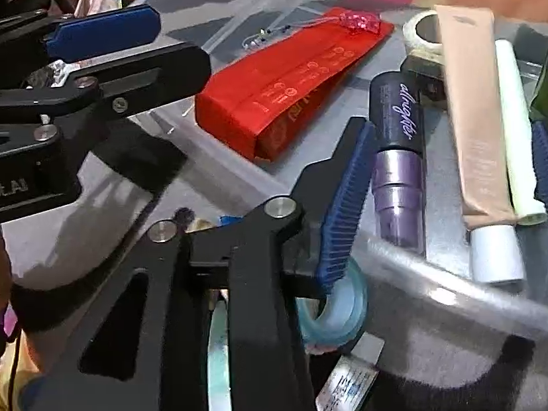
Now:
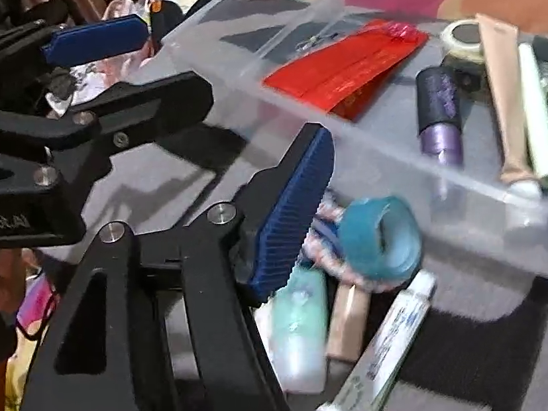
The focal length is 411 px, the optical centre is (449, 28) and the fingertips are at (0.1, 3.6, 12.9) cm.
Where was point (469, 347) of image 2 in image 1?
out of view
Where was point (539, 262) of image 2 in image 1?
[512, 319]
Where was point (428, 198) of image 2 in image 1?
[377, 241]
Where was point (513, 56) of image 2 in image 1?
[484, 54]
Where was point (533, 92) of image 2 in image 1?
[511, 104]
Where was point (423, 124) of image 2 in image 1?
[376, 146]
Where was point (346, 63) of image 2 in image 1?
[292, 64]
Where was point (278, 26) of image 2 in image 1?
[226, 17]
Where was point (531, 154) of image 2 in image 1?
[510, 187]
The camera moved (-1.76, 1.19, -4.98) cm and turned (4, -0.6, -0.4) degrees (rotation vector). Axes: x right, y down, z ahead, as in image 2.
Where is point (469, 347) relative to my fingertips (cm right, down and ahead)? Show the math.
Match in image 1: out of view, so can't triangulate
Depth ≈ 14.1 cm
Right of the camera ≈ 0.9 cm
Down from the camera ≈ 14.1 cm
Offset = (right, down, depth) − fingertips = (0.9, 14.1, 14.1) − (0.1, 3.6, 12.9) = (0.8, 10.5, 1.2) cm
Would closing now pinch that exact spot? no
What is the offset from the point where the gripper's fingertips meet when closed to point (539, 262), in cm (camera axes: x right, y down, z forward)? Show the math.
Match in image 1: (512, 319)
Lens distortion: too large to triangulate
Depth ≈ 16.4 cm
Right of the camera ≈ 4.1 cm
Down from the camera ≈ 10.8 cm
Offset = (right, down, depth) − fingertips = (4.1, 10.8, 16.4) − (0.1, 3.6, 12.9) = (4.0, 7.2, 3.5) cm
Would closing now pinch that exact spot? no
